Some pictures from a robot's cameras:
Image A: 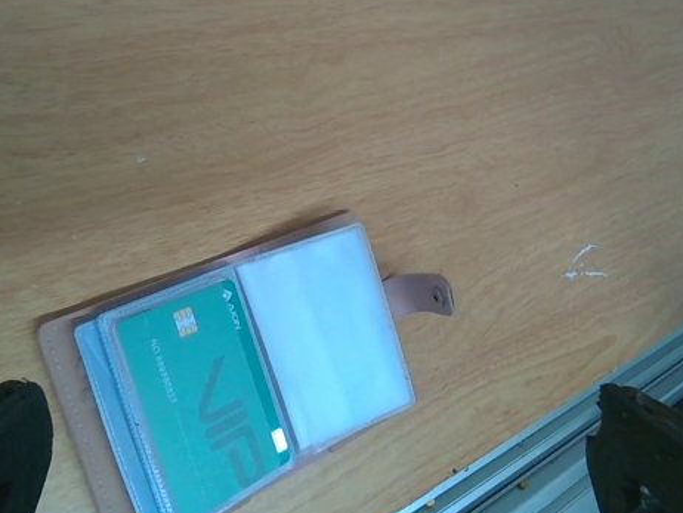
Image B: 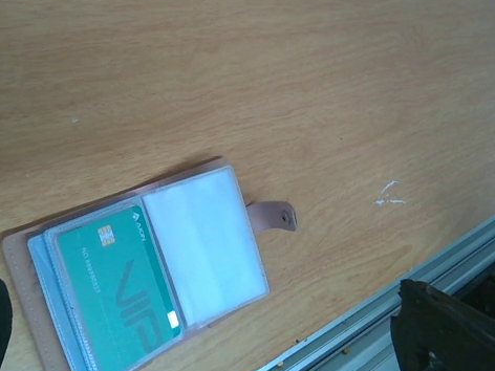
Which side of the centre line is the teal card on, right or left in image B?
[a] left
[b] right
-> [a]
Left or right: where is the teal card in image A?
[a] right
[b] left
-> [b]
